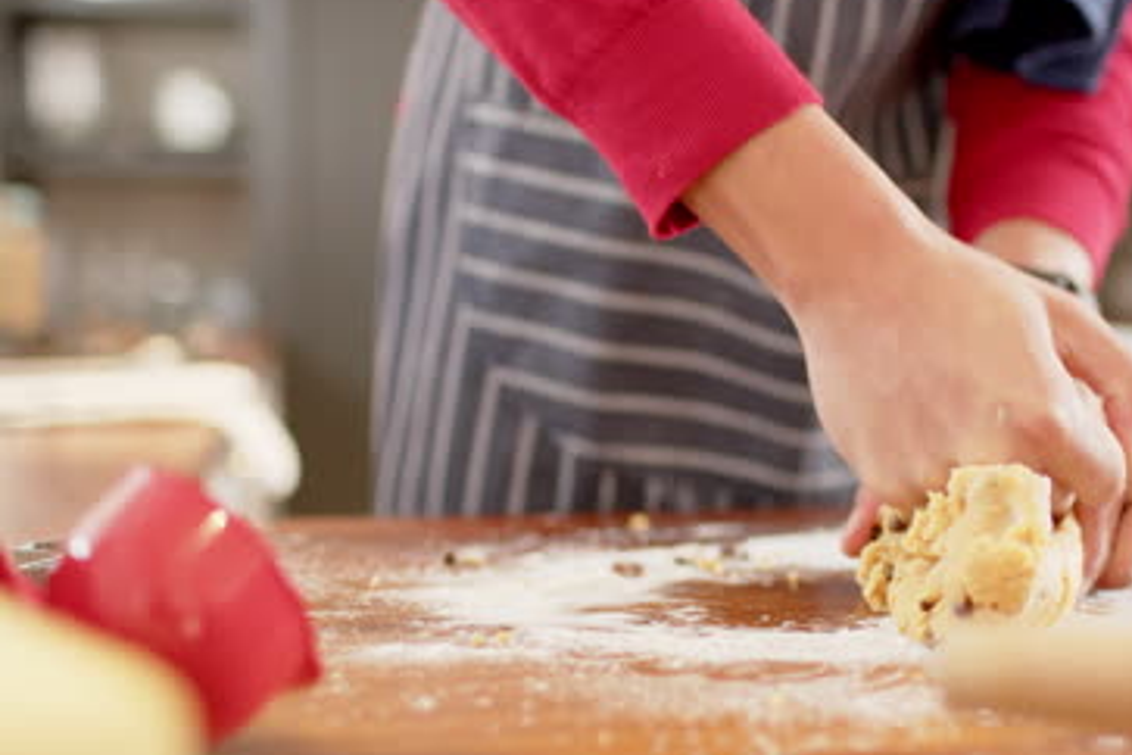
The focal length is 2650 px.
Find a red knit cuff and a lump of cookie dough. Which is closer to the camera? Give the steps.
Red knit cuff: pixel (1043, 204), depth ≈ 139.6 cm
Lump of cookie dough: pixel (974, 556), depth ≈ 99.2 cm
Compare the depths: 99.2 < 139.6
Closer: lump of cookie dough
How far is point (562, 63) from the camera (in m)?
1.09
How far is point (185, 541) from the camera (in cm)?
83.0
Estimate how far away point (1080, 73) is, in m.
1.43
